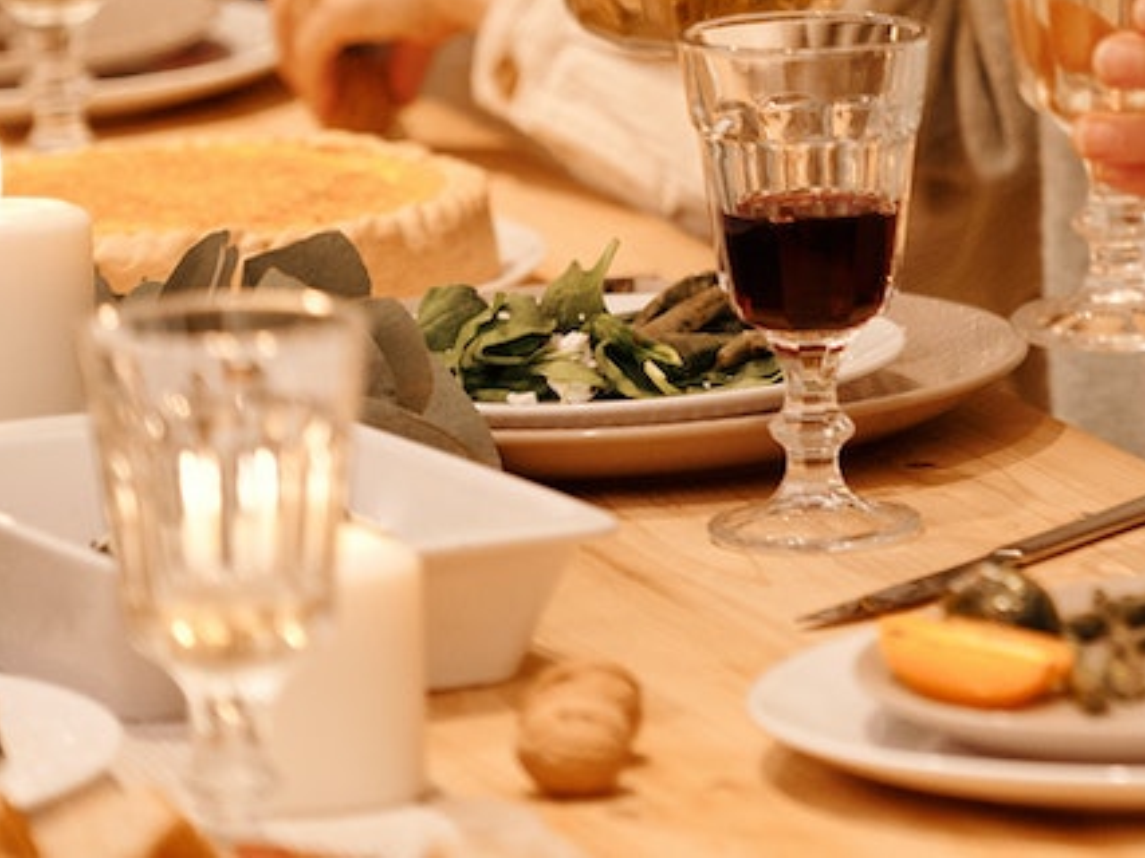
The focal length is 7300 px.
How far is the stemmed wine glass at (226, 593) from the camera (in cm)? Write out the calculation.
Edges: (226, 292), (226, 832)
True size ≈ 14.3 cm
Size in the image = 832 − 292 = 540 px
Distance = focal length × true size / size in the image = 7300 × 14.3 / 540 = 193.3 cm
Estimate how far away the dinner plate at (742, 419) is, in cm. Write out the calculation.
Edges: (506, 468), (1018, 333)
True size ≈ 16.7 cm
Size in the image = √((1018 − 506)² + (468 − 333)²) = 529 px
Distance = focal length × true size / size in the image = 7300 × 16.7 / 529 = 230.5 cm
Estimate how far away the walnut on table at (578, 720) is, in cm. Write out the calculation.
Edges: (573, 659), (573, 798)
True size ≈ 3.9 cm
Size in the image = 798 − 659 = 139 px
Distance = focal length × true size / size in the image = 7300 × 3.9 / 139 = 204.8 cm
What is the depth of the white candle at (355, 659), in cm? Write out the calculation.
Edges: (349, 522), (348, 813)
True size ≈ 8.0 cm
Size in the image = √((349 − 348)² + (813 − 522)²) = 291 px
Distance = focal length × true size / size in the image = 7300 × 8.0 / 291 = 200.7 cm
